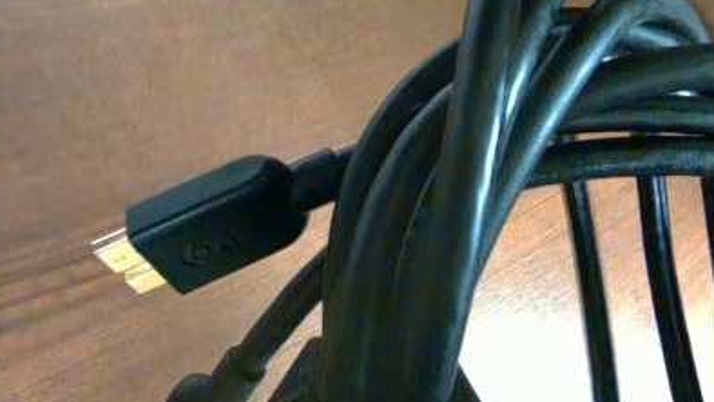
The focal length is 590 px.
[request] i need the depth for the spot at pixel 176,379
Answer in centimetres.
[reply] 31.2
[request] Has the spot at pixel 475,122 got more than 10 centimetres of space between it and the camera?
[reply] Nope.
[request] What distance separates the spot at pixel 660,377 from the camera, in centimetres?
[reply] 45.4
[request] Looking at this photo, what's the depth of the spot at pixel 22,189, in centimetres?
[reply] 31.4
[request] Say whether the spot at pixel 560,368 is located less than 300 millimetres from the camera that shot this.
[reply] Nope.
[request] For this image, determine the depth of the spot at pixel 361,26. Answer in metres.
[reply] 0.459
